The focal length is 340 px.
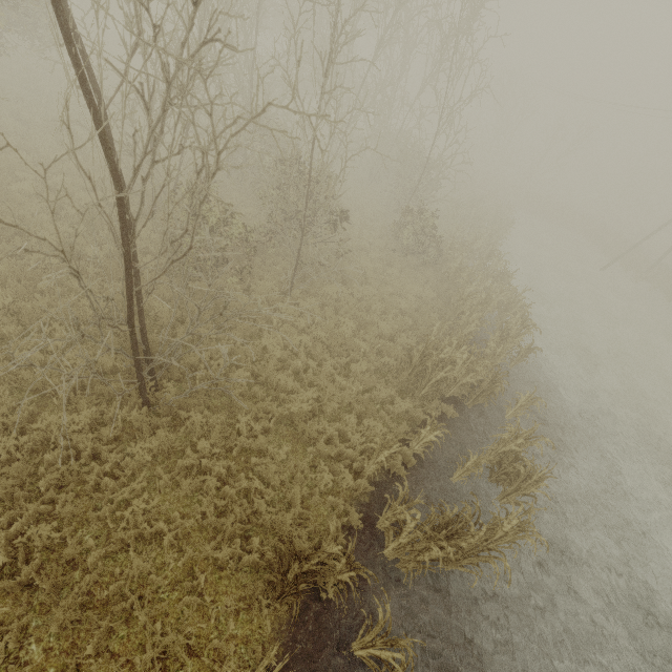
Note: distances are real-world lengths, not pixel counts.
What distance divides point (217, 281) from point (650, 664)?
13489 mm

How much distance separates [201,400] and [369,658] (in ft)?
17.7

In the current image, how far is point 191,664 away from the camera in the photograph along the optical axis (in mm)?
4648

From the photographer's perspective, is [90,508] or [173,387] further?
[173,387]

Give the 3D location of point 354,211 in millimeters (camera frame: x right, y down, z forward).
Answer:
(1018, -6891, 18609)

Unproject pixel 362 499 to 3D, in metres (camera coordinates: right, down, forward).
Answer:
(0.57, 3.48, 7.15)

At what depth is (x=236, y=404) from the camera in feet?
24.8

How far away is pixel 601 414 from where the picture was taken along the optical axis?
41.4ft

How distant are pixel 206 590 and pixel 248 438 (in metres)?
2.68

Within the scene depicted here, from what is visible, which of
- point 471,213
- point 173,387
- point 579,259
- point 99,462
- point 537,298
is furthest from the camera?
point 579,259

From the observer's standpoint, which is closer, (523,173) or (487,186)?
(487,186)

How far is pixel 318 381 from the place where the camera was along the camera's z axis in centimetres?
874

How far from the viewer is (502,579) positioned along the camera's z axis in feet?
22.8

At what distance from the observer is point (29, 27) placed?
14.8 metres

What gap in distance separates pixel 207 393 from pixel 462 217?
22027 millimetres

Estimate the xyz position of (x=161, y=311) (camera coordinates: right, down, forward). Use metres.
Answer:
(-4.49, -0.63, 8.63)

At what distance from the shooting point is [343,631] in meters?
5.46

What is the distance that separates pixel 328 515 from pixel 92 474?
4.28m

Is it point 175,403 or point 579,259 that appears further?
point 579,259

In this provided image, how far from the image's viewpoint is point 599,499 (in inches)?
372

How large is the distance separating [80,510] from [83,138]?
1662 centimetres

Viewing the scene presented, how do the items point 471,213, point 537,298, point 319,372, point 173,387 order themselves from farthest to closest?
point 471,213 → point 537,298 → point 319,372 → point 173,387
